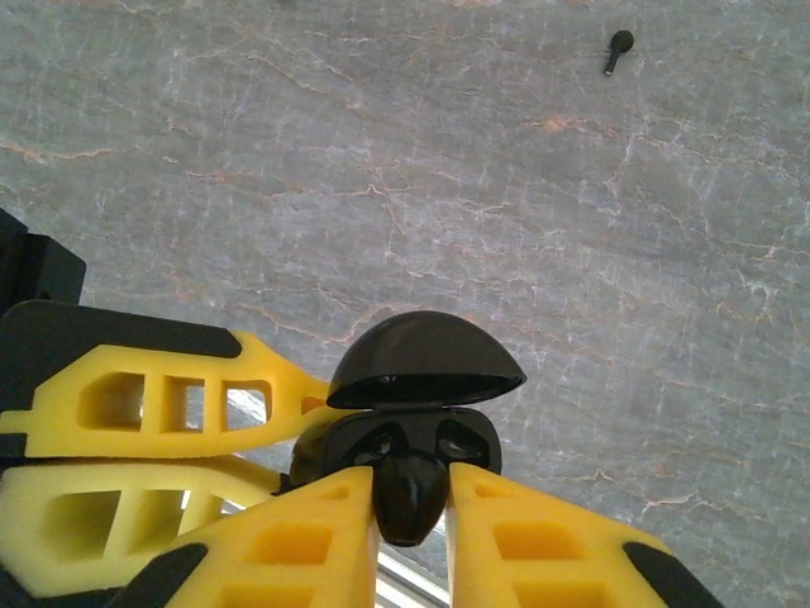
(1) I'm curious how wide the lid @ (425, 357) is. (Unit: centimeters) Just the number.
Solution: 2.0
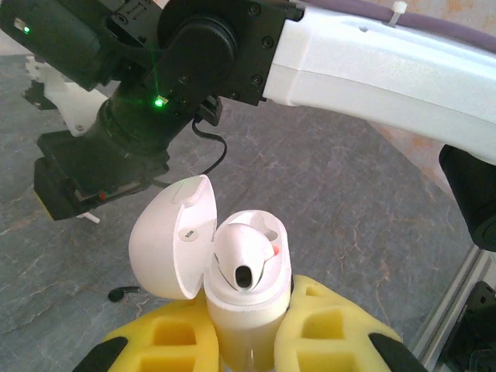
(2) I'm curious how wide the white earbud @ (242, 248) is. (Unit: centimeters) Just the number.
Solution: 1.4
